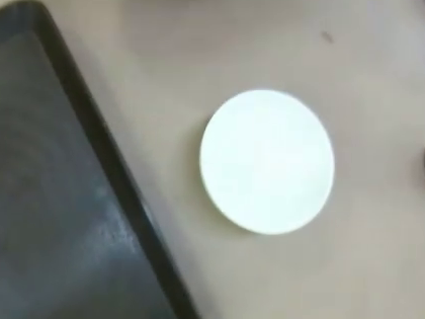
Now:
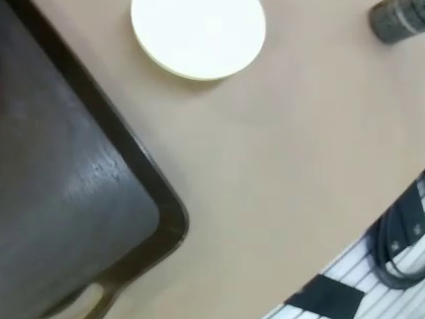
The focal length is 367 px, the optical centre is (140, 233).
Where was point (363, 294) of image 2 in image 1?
out of view
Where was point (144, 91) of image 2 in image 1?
[197, 225]
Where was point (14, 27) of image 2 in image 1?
[71, 128]
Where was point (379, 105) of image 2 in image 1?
[418, 252]
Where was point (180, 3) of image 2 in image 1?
[253, 144]
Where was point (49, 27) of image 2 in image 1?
[110, 142]
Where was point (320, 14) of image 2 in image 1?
[381, 154]
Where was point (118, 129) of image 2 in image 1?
[167, 267]
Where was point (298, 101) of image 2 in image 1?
[344, 249]
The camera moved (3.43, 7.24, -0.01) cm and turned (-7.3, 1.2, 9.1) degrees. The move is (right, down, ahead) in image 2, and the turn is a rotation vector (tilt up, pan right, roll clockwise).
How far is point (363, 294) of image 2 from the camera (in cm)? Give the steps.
Match in image 1: out of view, so can't triangulate
Depth by eye ≈ 51.2 cm
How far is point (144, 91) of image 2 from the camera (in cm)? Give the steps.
Match in image 1: (197, 225)
Lens distortion: too large to triangulate
Depth by eye ≈ 31.2 cm
